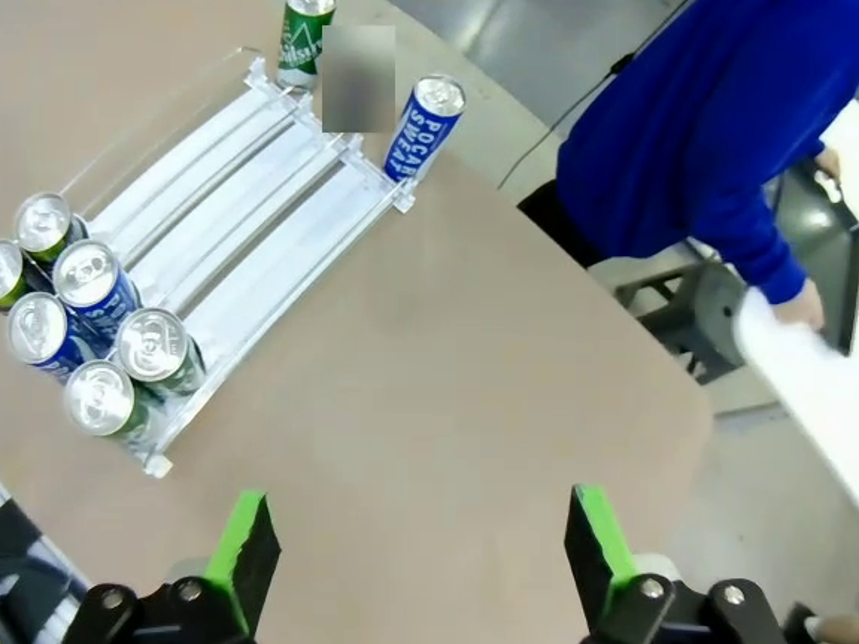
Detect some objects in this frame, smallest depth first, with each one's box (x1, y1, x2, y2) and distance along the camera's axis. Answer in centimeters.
- blue can: [7, 292, 97, 383]; 30.5 cm
- green can: [64, 361, 164, 446]; 31.0 cm
- blue can: [54, 240, 142, 352]; 32.6 cm
- green can: [115, 307, 206, 398]; 33.0 cm
- green can: [15, 192, 88, 267]; 33.9 cm
- blue can: [383, 75, 465, 182]; 46.6 cm
- gray plastic chair: [614, 261, 746, 385]; 132.5 cm

